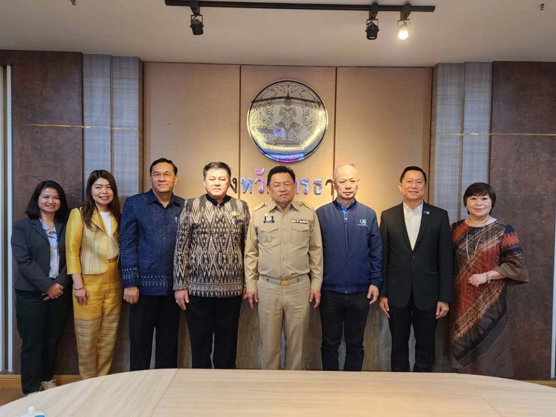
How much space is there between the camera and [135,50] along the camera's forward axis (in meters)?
3.25

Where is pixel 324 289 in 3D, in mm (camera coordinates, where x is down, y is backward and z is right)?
(647, -2994, 366)

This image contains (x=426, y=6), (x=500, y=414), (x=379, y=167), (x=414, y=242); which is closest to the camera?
(x=500, y=414)

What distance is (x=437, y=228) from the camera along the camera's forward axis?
2.99 m

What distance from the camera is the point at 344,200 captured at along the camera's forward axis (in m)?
3.04

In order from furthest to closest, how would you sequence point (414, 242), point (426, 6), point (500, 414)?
point (414, 242) > point (426, 6) > point (500, 414)

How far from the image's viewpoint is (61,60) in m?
3.29

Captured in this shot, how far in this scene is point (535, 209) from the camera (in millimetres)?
3369

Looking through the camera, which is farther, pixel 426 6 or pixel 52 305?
pixel 52 305

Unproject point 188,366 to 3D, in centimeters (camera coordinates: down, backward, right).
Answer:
(144, -343, -82)

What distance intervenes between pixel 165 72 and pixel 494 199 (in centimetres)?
306

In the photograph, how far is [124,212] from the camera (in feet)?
9.86

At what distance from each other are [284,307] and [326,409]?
145 centimetres

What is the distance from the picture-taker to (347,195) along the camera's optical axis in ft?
9.82

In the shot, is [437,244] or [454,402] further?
[437,244]

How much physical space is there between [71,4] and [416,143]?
9.72 ft

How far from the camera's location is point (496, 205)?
11.0 feet

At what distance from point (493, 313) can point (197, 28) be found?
3.03m

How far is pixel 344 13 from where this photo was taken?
2562 millimetres

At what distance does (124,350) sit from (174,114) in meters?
2.18

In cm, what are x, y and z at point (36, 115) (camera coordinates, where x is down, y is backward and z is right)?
(-81, -328, -211)

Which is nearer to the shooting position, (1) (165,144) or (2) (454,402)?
(2) (454,402)

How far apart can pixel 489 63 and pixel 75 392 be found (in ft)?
12.7
